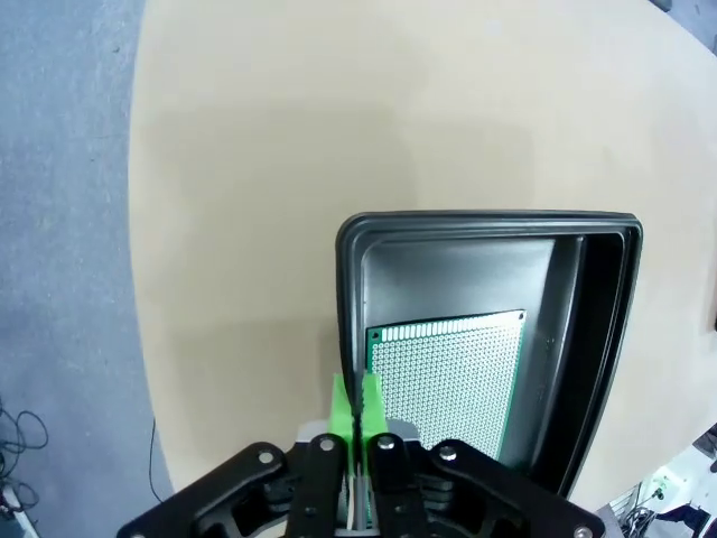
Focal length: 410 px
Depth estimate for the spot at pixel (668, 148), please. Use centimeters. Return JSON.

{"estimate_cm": 29.5}

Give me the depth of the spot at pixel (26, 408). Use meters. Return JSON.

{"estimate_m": 0.911}

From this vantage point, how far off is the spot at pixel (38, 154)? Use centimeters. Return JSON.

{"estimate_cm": 79.9}

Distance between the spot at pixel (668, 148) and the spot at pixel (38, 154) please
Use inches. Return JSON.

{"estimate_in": 50.4}

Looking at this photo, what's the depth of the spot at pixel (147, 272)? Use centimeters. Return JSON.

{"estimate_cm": 18.6}

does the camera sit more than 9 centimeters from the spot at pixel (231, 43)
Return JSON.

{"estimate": true}

